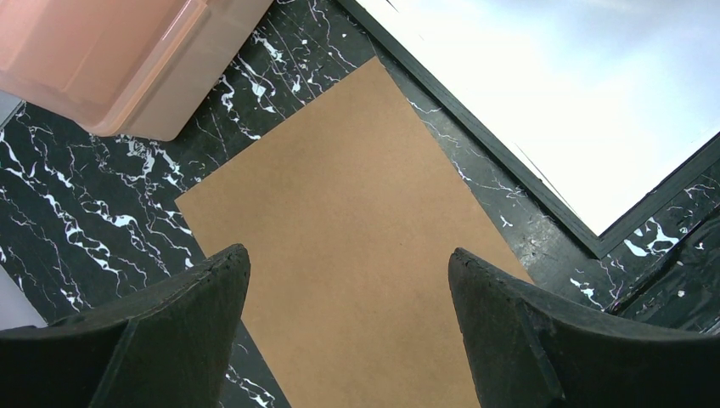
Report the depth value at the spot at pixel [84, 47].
0.298 m
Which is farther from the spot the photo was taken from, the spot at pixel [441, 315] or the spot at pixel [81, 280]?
the spot at pixel [81, 280]
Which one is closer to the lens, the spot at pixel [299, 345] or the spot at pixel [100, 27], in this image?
the spot at pixel [100, 27]
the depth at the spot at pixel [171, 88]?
0.387 m
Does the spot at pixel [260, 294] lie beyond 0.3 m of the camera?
yep
